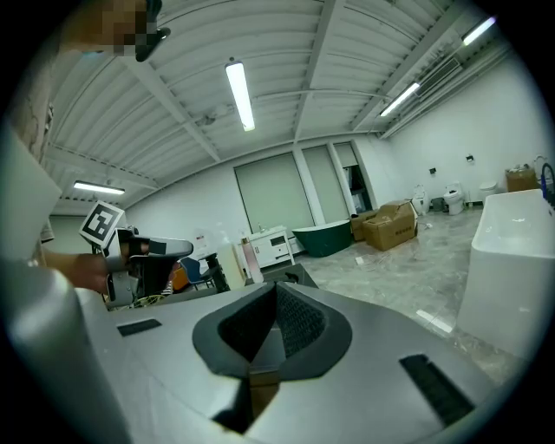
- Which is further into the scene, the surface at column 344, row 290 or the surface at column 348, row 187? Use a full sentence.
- Between the surface at column 344, row 290 and the surface at column 348, row 187, the object deeper in the scene is the surface at column 348, row 187.
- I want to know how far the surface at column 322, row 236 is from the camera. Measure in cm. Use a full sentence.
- Looking through the camera, the surface at column 322, row 236 is about 240 cm away.
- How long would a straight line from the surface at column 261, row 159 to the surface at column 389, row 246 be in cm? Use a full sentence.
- The segment joining the surface at column 261, row 159 and the surface at column 389, row 246 has a length of 332 cm.
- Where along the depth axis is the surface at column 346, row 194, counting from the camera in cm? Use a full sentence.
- Looking through the camera, the surface at column 346, row 194 is about 315 cm away.
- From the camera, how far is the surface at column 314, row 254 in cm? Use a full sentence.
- The distance between the camera and the surface at column 314, row 254 comes out to 260 cm.
